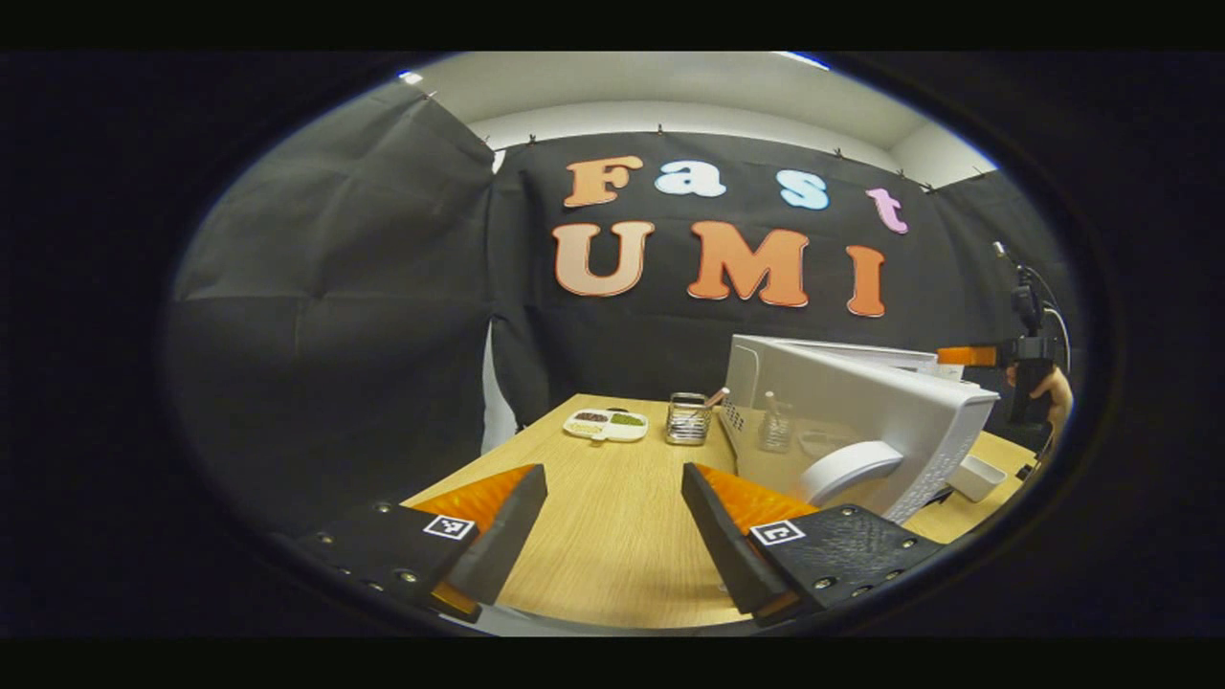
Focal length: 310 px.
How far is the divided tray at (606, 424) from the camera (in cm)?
65.7
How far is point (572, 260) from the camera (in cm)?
95.3
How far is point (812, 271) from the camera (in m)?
0.766
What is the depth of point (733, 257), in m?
0.816
